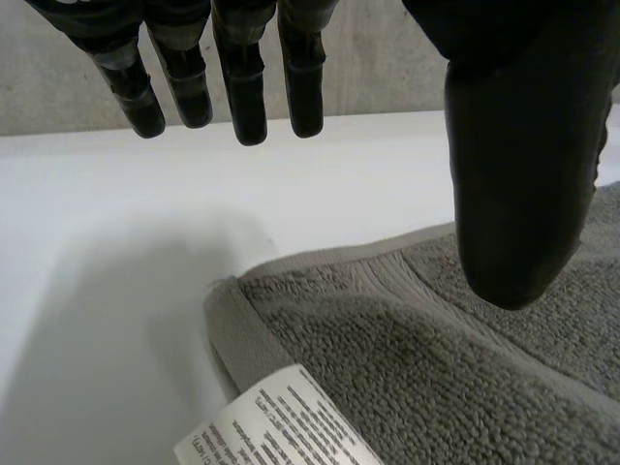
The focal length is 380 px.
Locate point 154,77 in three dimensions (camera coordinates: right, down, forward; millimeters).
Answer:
(-210, -213, 506)

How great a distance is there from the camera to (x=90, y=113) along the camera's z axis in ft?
1.63

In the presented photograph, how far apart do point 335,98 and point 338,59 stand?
57 millimetres

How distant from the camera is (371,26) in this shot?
58.1 cm

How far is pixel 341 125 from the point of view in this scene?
1.846ft

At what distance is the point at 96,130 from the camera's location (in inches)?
19.94

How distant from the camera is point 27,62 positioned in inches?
17.78

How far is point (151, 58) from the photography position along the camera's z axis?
0.50 meters

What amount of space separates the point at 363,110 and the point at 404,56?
0.354 feet

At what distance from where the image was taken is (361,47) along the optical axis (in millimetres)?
591

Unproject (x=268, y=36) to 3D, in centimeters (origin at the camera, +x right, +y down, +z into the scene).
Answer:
(-5.9, -28.1, 53.2)

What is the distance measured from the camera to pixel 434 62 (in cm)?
64.8

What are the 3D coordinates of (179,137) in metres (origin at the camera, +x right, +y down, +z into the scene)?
(-0.166, -0.125, 0.479)

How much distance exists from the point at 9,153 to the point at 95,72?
0.480 feet

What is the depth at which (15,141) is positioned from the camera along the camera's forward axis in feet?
1.49

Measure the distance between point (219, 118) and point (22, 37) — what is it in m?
0.24

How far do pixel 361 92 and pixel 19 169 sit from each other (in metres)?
0.48
